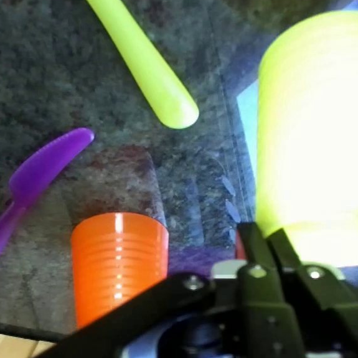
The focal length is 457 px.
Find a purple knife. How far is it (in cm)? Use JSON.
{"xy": [32, 179], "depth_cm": 28.9}
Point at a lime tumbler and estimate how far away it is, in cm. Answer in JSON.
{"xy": [352, 124], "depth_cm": 14.4}
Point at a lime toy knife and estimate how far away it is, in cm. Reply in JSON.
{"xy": [140, 58], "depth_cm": 21.7}
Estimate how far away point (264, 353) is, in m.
0.088
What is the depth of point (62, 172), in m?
0.290
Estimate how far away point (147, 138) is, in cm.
27.1
